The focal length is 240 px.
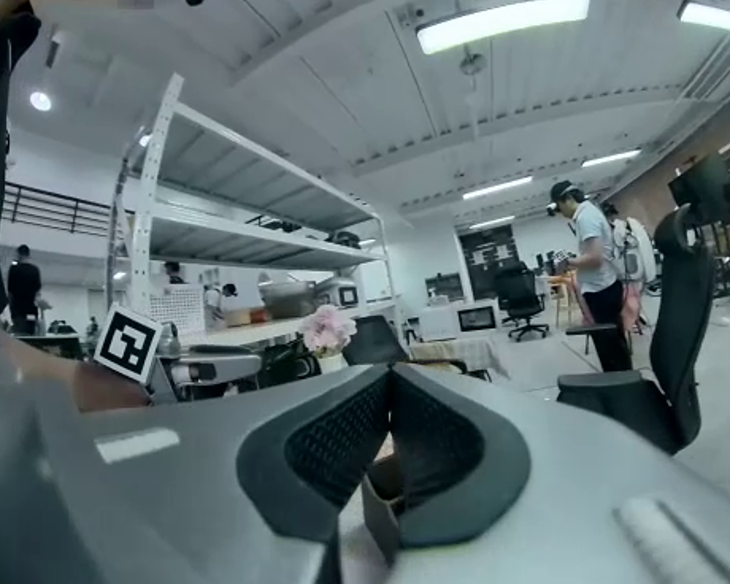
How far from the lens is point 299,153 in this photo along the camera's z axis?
100.78 inches

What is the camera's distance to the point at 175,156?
35.85 inches

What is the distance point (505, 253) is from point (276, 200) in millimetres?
4489

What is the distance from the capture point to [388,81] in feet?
5.314

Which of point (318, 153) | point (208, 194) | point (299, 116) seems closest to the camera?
point (208, 194)

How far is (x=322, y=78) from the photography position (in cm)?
152.8

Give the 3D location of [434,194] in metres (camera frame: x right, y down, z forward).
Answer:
(1.370, -1.935, 4.383)

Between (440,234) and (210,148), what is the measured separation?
445.7 centimetres

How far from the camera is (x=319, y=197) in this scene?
1.660 meters

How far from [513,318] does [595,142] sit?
3419mm

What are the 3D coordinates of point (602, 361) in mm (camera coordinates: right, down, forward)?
(1097, 386, 833)

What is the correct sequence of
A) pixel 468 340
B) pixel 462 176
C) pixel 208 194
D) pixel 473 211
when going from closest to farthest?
pixel 208 194 → pixel 468 340 → pixel 462 176 → pixel 473 211

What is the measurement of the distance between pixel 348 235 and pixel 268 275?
306.5 centimetres

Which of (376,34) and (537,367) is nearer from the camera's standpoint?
(376,34)

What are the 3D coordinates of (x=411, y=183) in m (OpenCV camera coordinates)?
(0.791, -1.865, 3.787)

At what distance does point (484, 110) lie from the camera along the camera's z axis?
1.997 metres

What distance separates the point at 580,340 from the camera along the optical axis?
2.347 meters

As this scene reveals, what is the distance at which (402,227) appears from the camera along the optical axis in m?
4.945

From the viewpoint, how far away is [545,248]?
13.308ft

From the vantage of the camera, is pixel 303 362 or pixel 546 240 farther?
pixel 546 240

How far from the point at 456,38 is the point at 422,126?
143.7cm

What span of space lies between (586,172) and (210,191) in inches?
232.72

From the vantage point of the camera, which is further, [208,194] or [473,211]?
[473,211]
